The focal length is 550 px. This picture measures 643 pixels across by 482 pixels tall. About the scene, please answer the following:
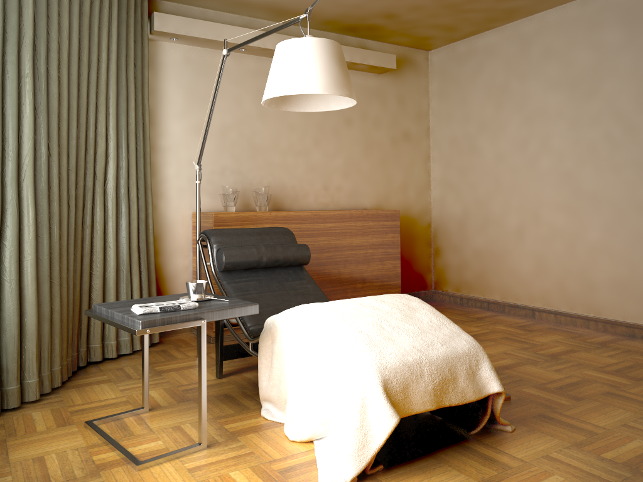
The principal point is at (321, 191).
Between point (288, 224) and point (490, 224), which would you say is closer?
point (288, 224)

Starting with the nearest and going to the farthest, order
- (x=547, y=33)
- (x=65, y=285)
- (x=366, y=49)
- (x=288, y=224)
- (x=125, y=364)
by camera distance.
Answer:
1. (x=65, y=285)
2. (x=125, y=364)
3. (x=288, y=224)
4. (x=547, y=33)
5. (x=366, y=49)

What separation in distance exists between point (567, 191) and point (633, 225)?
553mm

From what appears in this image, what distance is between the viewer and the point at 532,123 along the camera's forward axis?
4536 mm

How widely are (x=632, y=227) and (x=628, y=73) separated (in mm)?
1074

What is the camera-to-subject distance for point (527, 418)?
7.83 ft

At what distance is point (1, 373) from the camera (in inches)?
99.6

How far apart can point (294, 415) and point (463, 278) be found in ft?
10.7

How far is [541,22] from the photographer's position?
4.47m

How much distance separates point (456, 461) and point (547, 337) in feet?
7.08

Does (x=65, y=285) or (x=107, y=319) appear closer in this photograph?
(x=107, y=319)

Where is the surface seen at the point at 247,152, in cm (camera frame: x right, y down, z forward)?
(-60, -31, 445)

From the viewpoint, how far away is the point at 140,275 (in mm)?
3656

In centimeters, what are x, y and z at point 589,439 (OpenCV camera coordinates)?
(105, 97, 217)

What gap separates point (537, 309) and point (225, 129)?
9.45 feet

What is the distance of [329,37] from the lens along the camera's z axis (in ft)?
16.1

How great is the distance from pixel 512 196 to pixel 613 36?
145 centimetres

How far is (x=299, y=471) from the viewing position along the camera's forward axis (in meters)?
1.94

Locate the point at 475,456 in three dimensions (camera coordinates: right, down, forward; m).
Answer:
(0.56, 0.97, 2.03)

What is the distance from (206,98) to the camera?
14.0 feet

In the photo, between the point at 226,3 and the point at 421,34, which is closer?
the point at 226,3

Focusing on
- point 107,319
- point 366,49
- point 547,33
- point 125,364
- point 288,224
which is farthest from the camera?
point 366,49

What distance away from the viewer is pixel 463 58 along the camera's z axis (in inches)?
204
